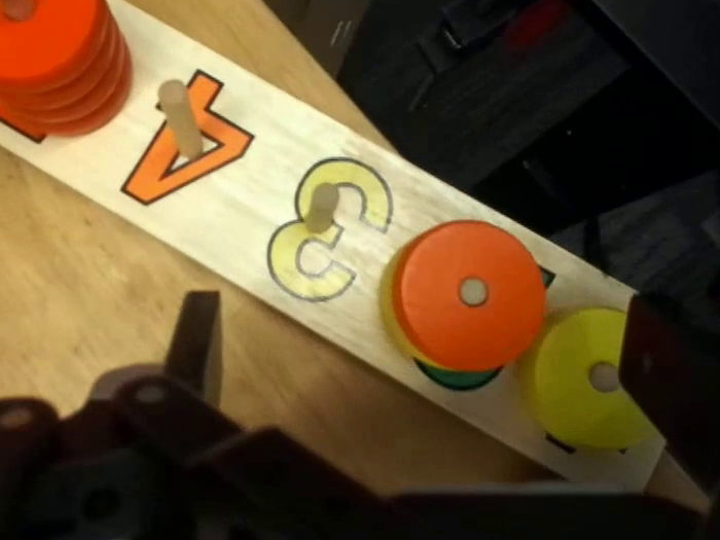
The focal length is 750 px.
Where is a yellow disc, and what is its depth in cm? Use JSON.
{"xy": [577, 375], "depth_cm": 18.9}
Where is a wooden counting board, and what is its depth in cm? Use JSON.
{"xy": [232, 219], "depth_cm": 20.6}
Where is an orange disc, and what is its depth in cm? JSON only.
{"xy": [470, 329], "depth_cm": 18.0}
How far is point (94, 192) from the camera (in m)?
0.207
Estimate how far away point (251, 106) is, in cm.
21.2
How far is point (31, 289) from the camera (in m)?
0.214
